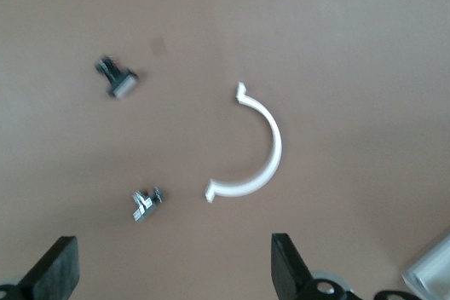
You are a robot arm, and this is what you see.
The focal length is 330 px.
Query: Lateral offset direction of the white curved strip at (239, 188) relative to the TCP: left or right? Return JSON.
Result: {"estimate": "right"}
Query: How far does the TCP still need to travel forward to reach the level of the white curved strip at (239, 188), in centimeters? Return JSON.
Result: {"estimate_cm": 36.7}
